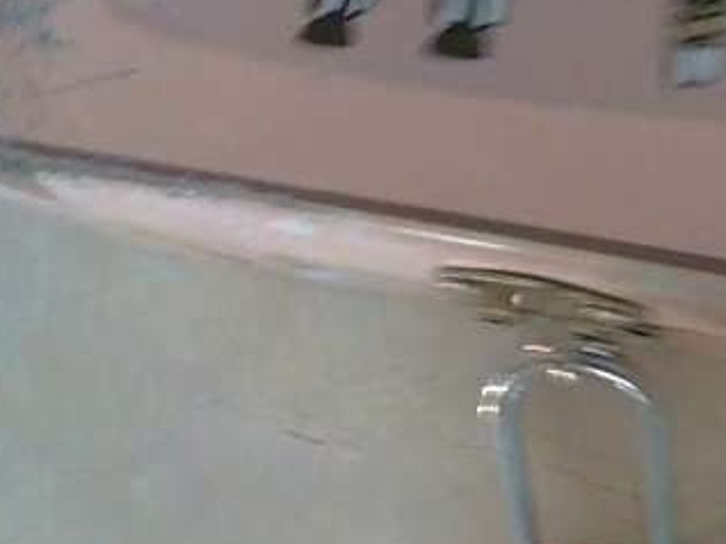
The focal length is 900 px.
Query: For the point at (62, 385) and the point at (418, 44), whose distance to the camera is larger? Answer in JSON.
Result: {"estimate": "point at (62, 385)"}
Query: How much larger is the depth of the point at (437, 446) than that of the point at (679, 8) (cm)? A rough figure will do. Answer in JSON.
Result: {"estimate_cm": 9}
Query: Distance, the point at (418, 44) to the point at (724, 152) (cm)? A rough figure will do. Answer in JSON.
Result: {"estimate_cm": 3}
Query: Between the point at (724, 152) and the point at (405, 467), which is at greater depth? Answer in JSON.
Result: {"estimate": "point at (405, 467)"}
